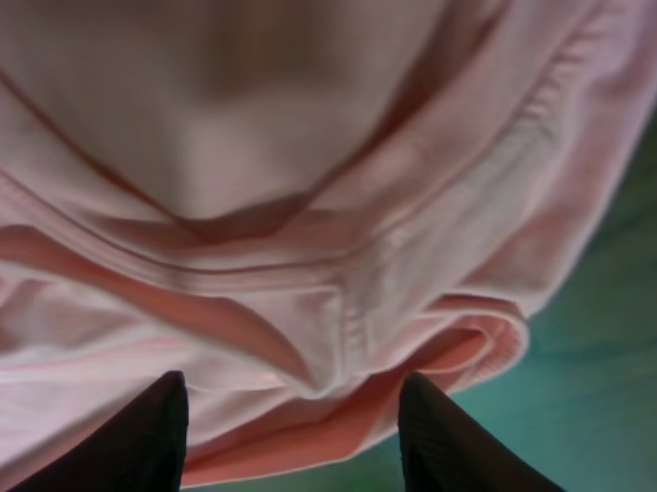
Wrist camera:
Input: In the wrist view, how should the gripper be shifted to sit in line with the pink T-shirt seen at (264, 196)? [centimetres]
Output: Left by 0.7 cm; up by 3.8 cm.
